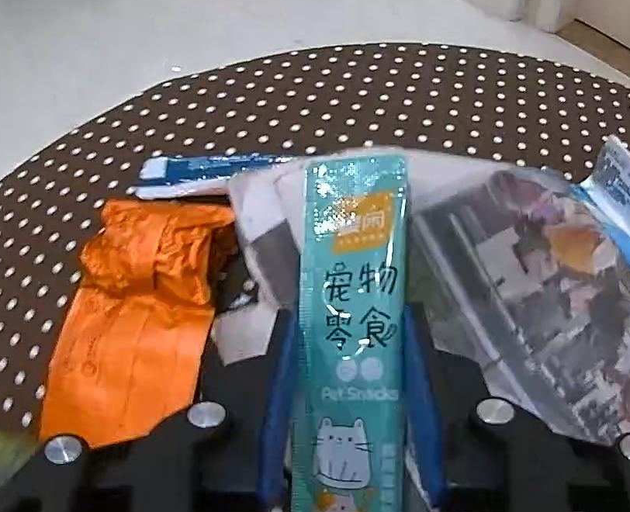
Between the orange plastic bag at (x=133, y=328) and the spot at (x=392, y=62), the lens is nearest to the orange plastic bag at (x=133, y=328).
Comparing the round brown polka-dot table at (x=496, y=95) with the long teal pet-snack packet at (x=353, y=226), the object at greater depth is the round brown polka-dot table.
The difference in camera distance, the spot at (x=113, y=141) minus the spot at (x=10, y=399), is 72mm.
